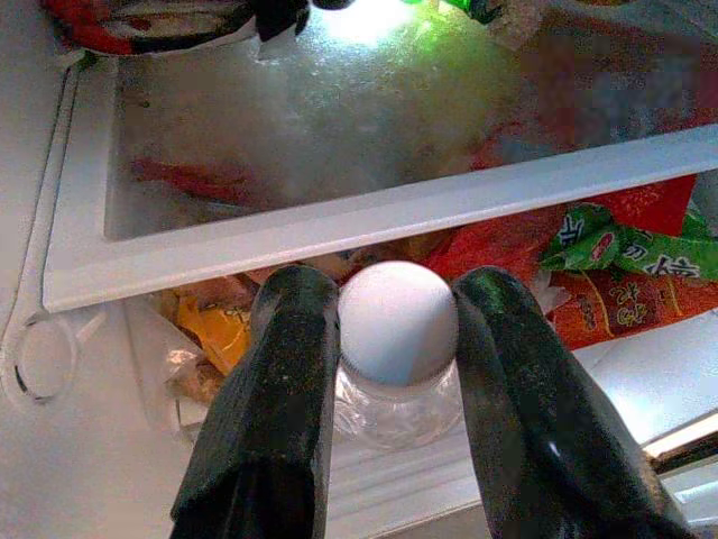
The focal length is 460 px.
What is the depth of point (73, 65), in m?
0.316
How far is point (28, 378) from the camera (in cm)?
21.6
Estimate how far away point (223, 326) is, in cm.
38.5
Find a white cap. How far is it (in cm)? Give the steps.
Pixel: (397, 308)
Endpoints: (398, 262), (398, 386)
Apparent size = 386 - 262 = 124 px
True size ≈ 2.6 cm
Depth = focal length * true size / apparent size = 460 * 2.6 / 124 = 9.6 cm
